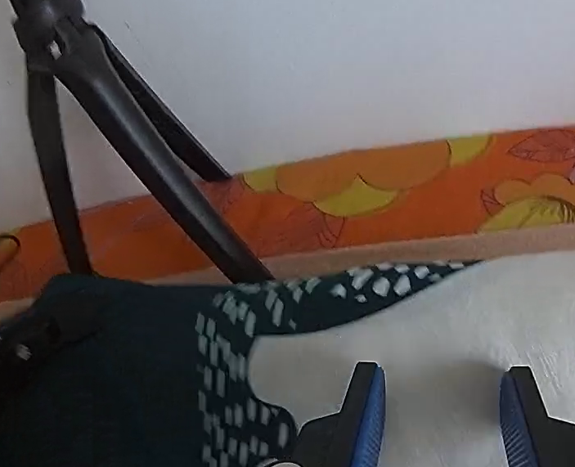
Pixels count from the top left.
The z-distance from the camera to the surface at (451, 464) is 0.130 m.
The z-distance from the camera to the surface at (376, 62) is 0.267 m.
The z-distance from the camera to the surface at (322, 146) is 0.317 m.
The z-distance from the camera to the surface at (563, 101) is 0.255 m.
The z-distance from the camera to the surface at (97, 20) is 0.276 m.
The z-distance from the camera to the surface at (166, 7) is 0.266 m.
